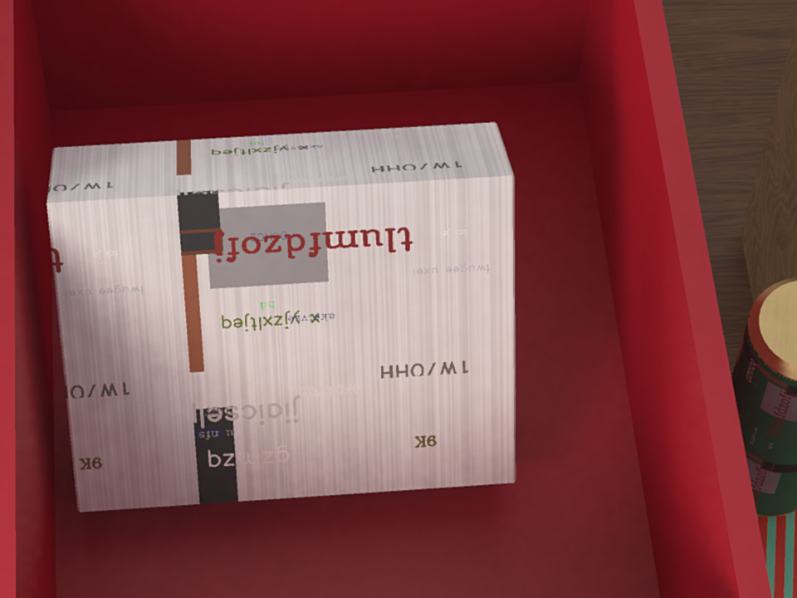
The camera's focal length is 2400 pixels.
depth of the spot at [343, 123]
Roughly is fine.
49 inches
In this picture, how far from the camera is the spot at [393, 480]? Roughly is fine.
43 inches
Please give distance of the spot at [242, 125] from the box seen at [286, 314]. Roughly is fine.
8 inches
Report the depth difference of the spot at [242, 125] with respect to the box seen at [286, 314]. Roughly is fine.
7 inches
How far back from the lens is the spot at [590, 460]? Roughly is fine.
45 inches
what is distance between the spot at [343, 123] and the spot at [70, 377]
Roughly is fine.
10 inches
